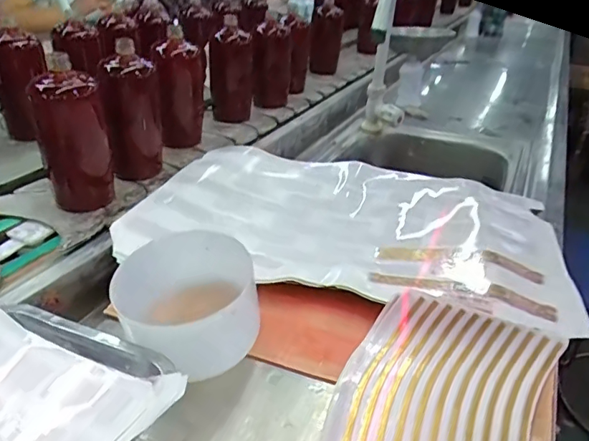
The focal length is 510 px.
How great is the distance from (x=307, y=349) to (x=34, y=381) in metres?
0.229

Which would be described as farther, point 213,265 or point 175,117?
point 175,117

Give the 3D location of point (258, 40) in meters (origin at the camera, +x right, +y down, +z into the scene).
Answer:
(-0.079, -0.395, 1.110)

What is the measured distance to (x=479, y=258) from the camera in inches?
22.87

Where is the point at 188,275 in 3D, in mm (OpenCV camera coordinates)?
(-108, 57, 518)

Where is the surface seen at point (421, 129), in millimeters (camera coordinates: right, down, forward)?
(295, -212, 1177)

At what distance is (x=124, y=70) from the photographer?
71.7 cm

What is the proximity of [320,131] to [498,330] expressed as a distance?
2.370 feet

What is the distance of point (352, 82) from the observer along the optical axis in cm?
162.5

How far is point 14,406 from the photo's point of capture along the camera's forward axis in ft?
1.174

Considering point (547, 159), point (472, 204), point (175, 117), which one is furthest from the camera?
point (547, 159)

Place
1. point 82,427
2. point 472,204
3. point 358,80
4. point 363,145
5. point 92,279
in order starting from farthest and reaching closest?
point 358,80, point 363,145, point 472,204, point 92,279, point 82,427

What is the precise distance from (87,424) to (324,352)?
0.709ft

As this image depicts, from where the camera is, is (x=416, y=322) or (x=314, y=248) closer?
(x=416, y=322)

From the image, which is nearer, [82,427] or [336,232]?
[82,427]

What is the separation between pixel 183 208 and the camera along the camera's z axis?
691mm

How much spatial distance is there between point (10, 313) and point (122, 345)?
0.378 feet

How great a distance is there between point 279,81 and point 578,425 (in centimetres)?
114.7

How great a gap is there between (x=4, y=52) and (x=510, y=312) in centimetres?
83.3

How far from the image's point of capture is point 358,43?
81.49 inches

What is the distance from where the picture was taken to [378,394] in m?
0.427

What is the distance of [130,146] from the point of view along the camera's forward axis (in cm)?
74.8

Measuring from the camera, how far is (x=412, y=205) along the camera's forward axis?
2.378 feet
